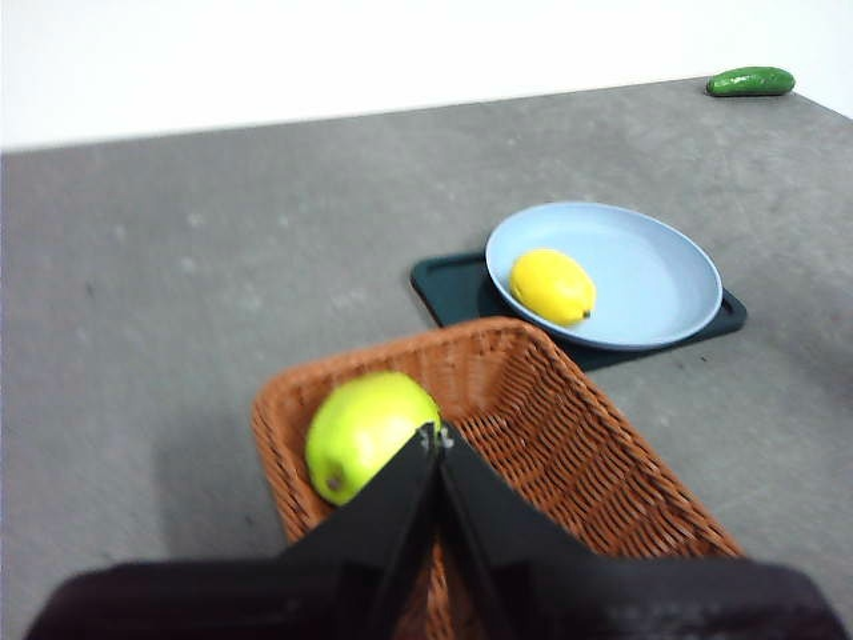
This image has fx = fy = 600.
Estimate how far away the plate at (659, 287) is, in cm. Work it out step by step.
True size ≈ 19.9 cm
Edges: (486, 247), (719, 305)
Apparent size = √((719 − 486)² + (305 − 247)²) = 240 px
Depth = focal length × true size ÷ apparent size = 600 × 19.9 ÷ 240 = 49.8 cm
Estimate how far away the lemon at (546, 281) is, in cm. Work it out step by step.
True size ≈ 7.1 cm
Edges: (514, 262), (592, 309)
Apparent size = √((592 − 514)² + (309 − 262)²) = 91 px
Depth = focal length × true size ÷ apparent size = 600 × 7.1 ÷ 91 = 46.8 cm
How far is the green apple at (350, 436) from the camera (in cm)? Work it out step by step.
True size ≈ 7.4 cm
Edges: (309, 471), (416, 383)
Apparent size = √((416 − 309)² + (471 − 383)²) = 139 px
Depth = focal length × true size ÷ apparent size = 600 × 7.4 ÷ 139 = 31.9 cm
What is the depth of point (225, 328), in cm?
46.9
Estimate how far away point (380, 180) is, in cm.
66.5
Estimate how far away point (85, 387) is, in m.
0.415
